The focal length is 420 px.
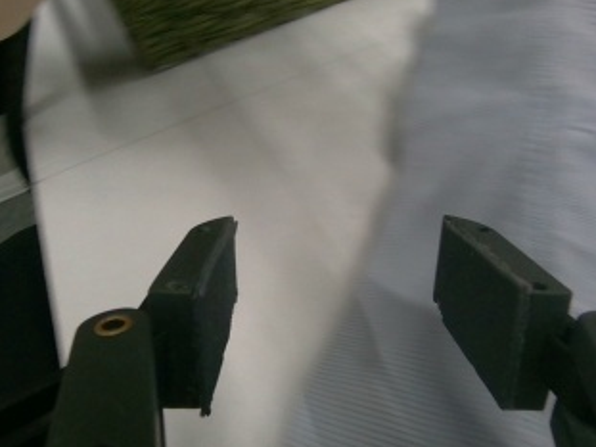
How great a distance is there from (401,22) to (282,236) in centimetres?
16.5

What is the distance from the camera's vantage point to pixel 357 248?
6.62 inches

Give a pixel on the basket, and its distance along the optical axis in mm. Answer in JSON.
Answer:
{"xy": [209, 18], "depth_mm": 239}

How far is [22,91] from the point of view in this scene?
0.25m

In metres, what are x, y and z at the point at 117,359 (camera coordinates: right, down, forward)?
(-0.025, 0.019, 0.058)

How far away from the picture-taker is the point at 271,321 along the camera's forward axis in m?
0.15

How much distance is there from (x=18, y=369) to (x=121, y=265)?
0.10m

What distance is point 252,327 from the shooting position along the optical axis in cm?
15.4

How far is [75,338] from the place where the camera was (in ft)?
0.20

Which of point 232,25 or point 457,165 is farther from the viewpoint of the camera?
point 232,25

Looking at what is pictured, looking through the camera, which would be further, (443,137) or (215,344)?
(443,137)

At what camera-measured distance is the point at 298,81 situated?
231mm

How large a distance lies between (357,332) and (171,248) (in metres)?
0.09

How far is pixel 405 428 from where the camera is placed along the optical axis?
0.13m

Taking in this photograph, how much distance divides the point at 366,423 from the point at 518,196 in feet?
0.36

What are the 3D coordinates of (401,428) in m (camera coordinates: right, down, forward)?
(0.033, 0.065, 0.130)

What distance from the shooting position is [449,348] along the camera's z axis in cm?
14.3

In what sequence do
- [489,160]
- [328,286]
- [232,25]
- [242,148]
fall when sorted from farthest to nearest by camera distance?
[232,25] → [242,148] → [489,160] → [328,286]
